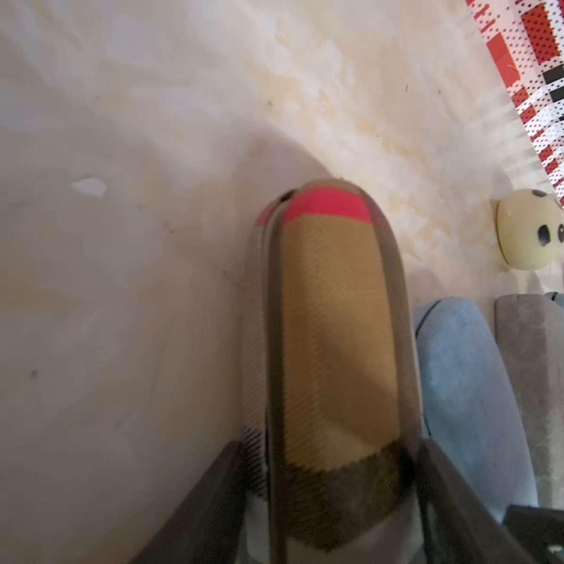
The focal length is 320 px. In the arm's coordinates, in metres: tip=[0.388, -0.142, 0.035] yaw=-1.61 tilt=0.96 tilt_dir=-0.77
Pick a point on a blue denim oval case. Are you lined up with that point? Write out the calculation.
Blue denim oval case: at (468, 390)
Going straight down, the gripper lands at: (328, 458)
Offset right in the picture: about 0.081 m
Offset up in the picture: about 0.011 m
Picture right, in the arm's axes = (cos(yaw), sin(yaw)) = (cos(-1.61), sin(-1.61)) = (-0.039, -0.999)
Picture up, in the arm's axes = (-sin(yaw), cos(yaw)) = (0.999, -0.039)
Move = offset right * picture right + offset up * picture up = 0.081 * (-0.039, -0.999) + 0.011 * (0.999, -0.039) = (0.008, -0.081) m
New position = tip + move = (0.388, -0.142) + (0.008, -0.081) = (0.396, -0.223) m
Distance to move = sqrt(0.008^2 + (-0.081)^2) = 0.081 m
Lined up (within 0.02 m)? 0.081 >= 0.02, so no
